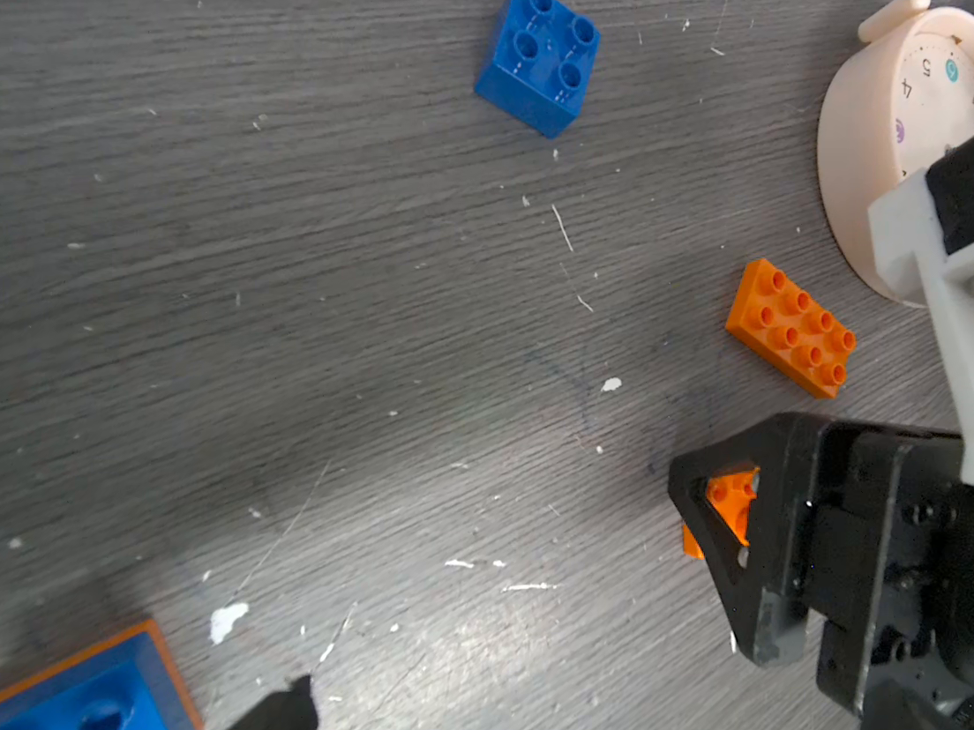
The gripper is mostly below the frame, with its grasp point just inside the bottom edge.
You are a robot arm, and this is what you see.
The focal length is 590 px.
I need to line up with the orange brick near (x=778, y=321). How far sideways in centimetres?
8.6 right
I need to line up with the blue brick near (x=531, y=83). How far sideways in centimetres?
1.4 left
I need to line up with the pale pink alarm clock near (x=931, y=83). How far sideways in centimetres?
16.5 right
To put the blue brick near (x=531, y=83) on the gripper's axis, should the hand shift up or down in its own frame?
up
